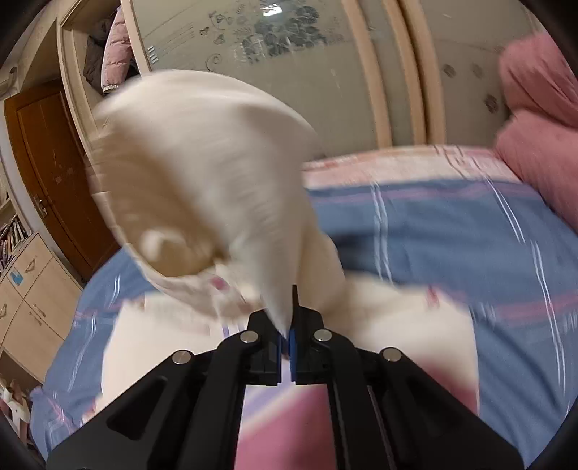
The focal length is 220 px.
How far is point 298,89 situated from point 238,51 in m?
0.247

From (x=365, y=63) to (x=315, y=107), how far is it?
0.770 feet

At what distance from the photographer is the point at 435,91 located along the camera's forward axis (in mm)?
504

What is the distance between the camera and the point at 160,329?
270 millimetres

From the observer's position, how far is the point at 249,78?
0.597 m

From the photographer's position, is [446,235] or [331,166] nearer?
[446,235]

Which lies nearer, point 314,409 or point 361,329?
point 314,409

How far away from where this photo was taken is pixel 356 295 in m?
0.253

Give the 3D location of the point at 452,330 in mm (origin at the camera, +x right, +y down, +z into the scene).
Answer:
(183, 103, 177)

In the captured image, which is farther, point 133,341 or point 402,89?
point 402,89

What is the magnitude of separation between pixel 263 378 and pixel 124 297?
19.07 inches

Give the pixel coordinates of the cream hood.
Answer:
(202,173)

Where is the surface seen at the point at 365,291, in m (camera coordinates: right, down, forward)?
(0.097, 0.068, 0.255)

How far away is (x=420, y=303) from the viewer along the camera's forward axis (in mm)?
222

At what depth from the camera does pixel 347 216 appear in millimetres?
405

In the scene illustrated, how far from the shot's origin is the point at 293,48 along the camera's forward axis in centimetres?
51.5

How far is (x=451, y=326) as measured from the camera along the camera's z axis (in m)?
0.181

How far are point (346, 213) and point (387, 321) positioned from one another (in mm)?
245
